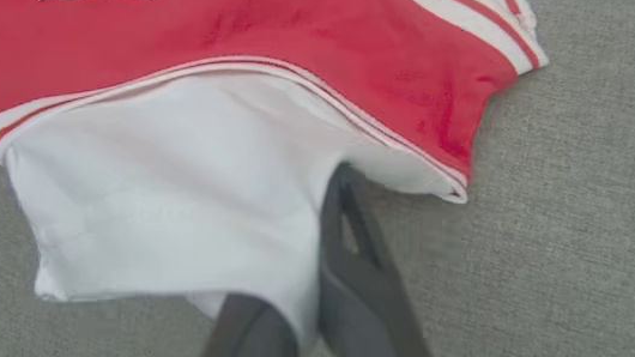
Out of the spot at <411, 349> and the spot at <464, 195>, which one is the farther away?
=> spot at <464, 195>
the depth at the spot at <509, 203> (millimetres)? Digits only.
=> 199
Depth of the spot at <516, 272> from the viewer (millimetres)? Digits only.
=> 195
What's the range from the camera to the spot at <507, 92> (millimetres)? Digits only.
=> 207
